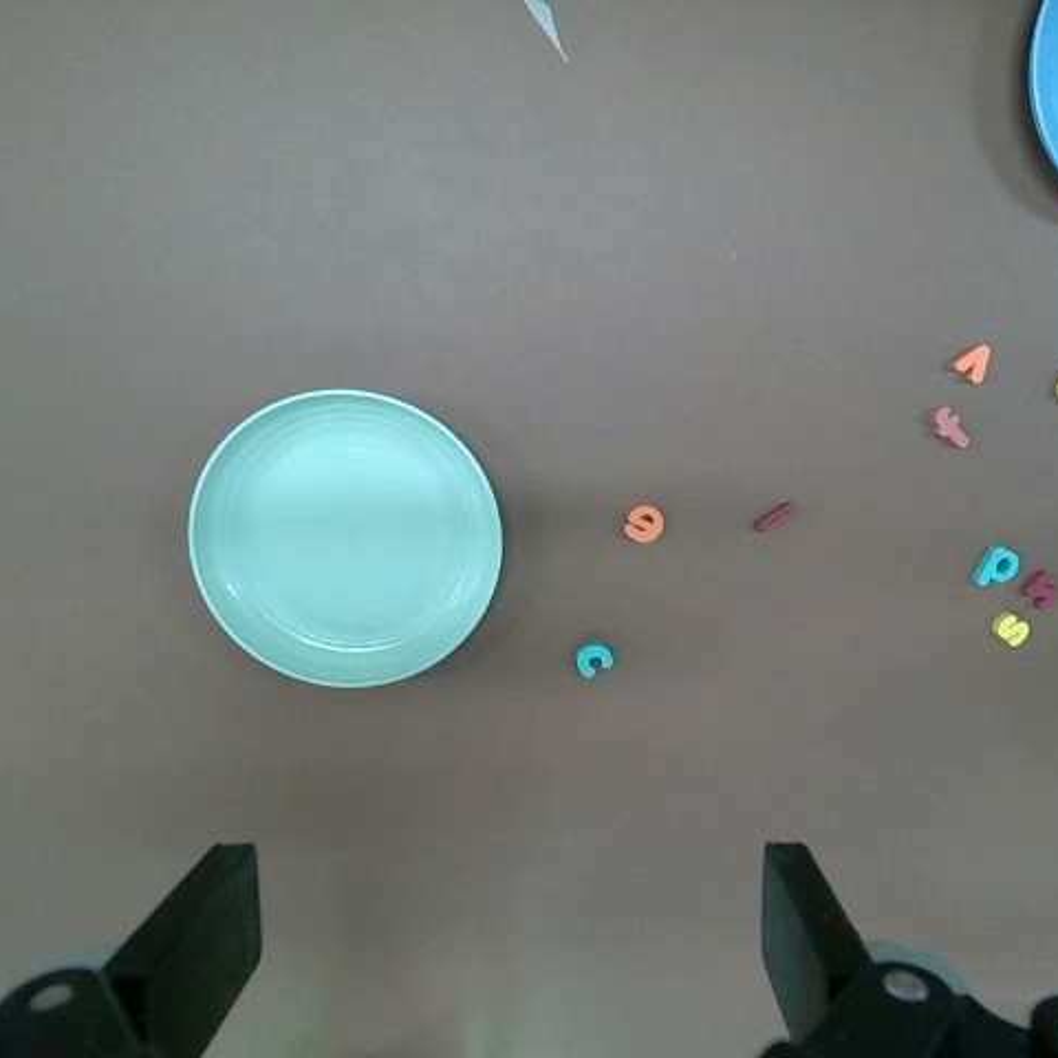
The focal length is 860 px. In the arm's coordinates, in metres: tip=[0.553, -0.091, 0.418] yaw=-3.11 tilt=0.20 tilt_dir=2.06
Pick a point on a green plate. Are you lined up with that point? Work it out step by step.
Green plate: pixel (344, 538)
Going straight down, the gripper lands at: (493, 463)
Error right in the image ≈ -0.102 m
Error up in the image ≈ -0.047 m
Image right, in the arm's axes = (cos(yaw), sin(yaw)) = (cos(-3.11), sin(-3.11)) = (-1.000, -0.032)
Image up, in the arm's axes = (-sin(yaw), cos(yaw)) = (0.032, -1.000)
Move = error right * image right + error up * image up = -0.102 * (-1.000, -0.032) + (-0.047) * (0.032, -1.000) = (0.100, 0.050) m
Goal = tip + move = (0.553, -0.091) + (0.100, 0.050) = (0.653, -0.041) m
Length of the move = sqrt(0.100^2 + 0.050^2) = 0.112 m
Lined up (within 0.02 m)? 0.112 >= 0.02, so no
